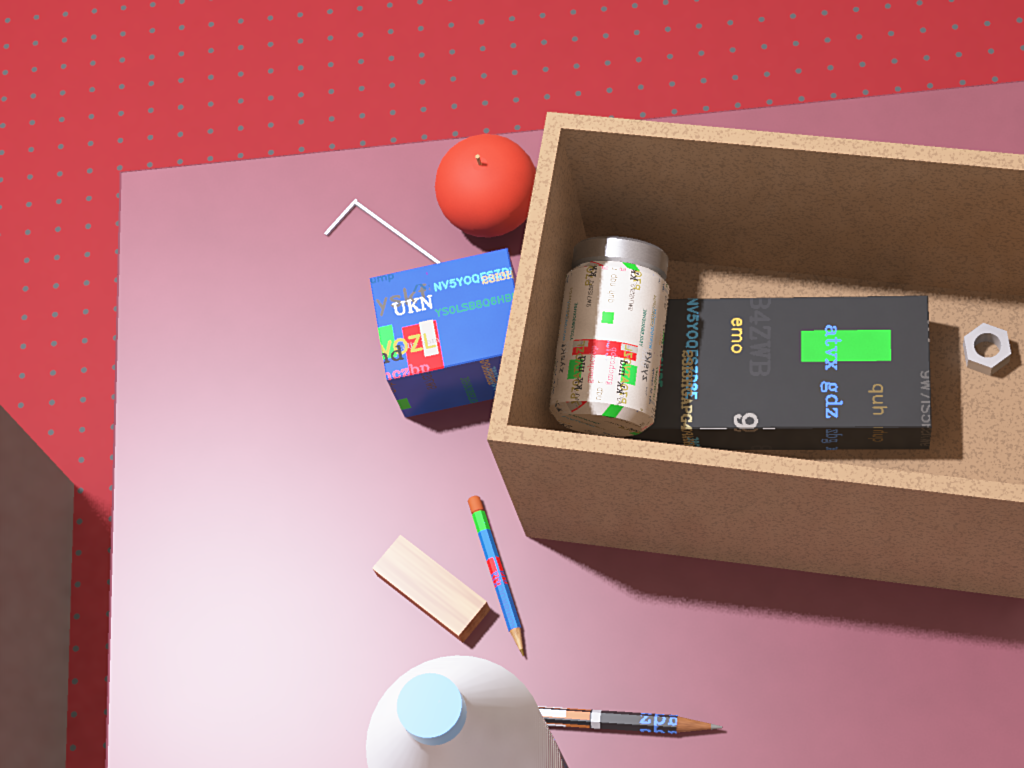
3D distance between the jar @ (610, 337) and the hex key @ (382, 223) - 0.23 m
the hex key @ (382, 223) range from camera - 1.48 m
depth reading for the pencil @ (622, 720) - 1.33 m
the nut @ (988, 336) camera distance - 1.39 m
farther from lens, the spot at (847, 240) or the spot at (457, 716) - the spot at (847, 240)
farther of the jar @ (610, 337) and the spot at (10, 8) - the spot at (10, 8)
